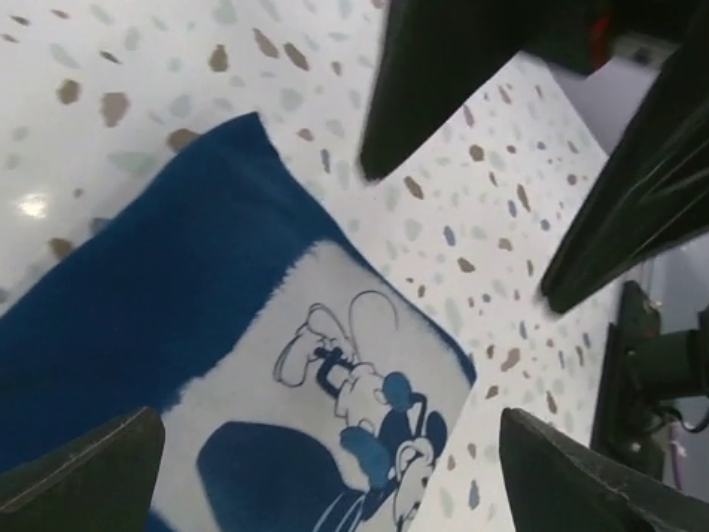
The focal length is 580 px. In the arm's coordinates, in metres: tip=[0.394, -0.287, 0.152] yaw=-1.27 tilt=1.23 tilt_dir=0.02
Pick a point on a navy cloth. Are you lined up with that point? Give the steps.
Navy cloth: pixel (146, 310)
Going straight down, the gripper lands at: (140, 451)
Gap right in the picture ≈ -0.012 m
Gap up in the picture ≈ 0.057 m
Picture right, in the arm's axes = (cos(yaw), sin(yaw)) = (cos(-1.27), sin(-1.27)) = (0.296, -0.955)
Picture up, in the arm's axes = (-sin(yaw), cos(yaw)) = (0.955, 0.296)
Move = gap right · picture right + gap up · picture up = -0.012 · (0.296, -0.955) + 0.057 · (0.955, 0.296) = (0.051, 0.028) m
Target = tip + move = (0.394, -0.287) + (0.051, 0.028) = (0.445, -0.259) m
Distance to move = √(0.051² + 0.028²) = 0.058 m
Lined up (within 0.02 m)? 0.058 ≥ 0.02, so no
